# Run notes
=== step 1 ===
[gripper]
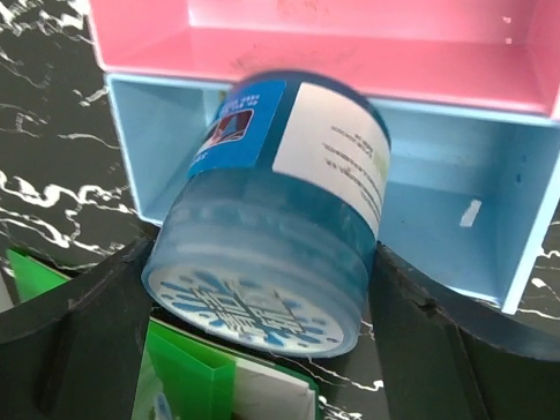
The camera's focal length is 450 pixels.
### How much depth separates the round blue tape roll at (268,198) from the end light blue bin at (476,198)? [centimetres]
Approximately 10.3cm

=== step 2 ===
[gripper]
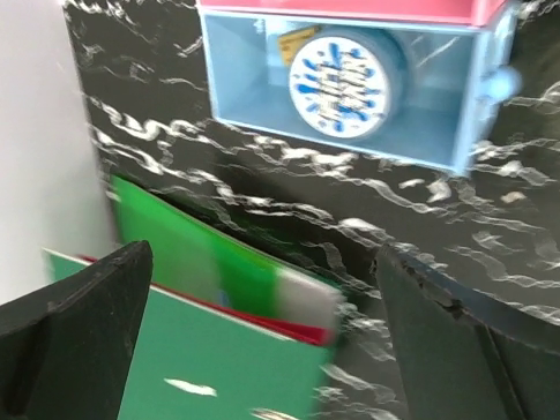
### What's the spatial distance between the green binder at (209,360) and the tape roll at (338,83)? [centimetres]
Approximately 29.5cm

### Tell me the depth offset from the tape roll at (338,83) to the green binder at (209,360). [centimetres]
Approximately 18.0cm

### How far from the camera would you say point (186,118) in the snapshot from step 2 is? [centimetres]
Approximately 42.8cm

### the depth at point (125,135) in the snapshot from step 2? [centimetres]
Approximately 49.2cm

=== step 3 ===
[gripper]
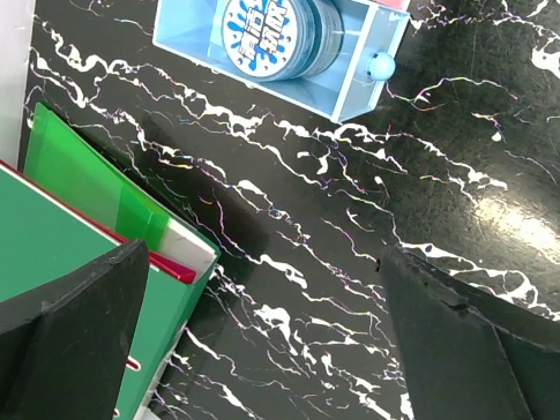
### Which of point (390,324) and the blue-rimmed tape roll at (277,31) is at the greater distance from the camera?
Point (390,324)

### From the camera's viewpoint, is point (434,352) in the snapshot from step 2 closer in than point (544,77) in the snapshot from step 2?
Yep

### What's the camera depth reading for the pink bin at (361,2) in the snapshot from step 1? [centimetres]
Approximately 19.5cm

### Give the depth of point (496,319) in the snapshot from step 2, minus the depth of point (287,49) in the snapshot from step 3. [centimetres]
-20.5cm

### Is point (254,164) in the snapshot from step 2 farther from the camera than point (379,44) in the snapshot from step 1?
Yep

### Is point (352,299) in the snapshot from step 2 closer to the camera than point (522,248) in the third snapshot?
Nope

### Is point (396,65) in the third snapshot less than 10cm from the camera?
Nope

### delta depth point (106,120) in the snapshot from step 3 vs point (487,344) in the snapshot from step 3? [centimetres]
Approximately 41.1cm

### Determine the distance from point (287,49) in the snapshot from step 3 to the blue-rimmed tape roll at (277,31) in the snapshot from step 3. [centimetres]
Approximately 1.3cm

